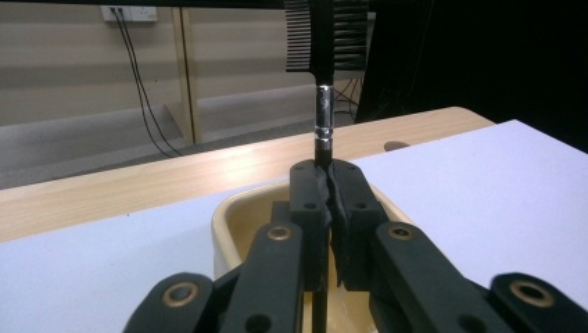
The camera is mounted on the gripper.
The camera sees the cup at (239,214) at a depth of 0.136 m.
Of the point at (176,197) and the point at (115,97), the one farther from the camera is the point at (115,97).
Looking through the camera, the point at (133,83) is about 1.177 m away.
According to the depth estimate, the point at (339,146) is 0.423 m from the camera.
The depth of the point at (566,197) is 0.349 m.
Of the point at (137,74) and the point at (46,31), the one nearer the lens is the point at (46,31).
